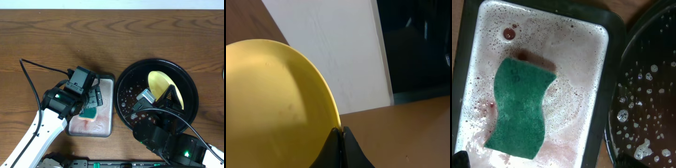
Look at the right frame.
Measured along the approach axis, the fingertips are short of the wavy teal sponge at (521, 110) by 4.6 inches.
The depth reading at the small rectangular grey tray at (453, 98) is 8.9 inches.
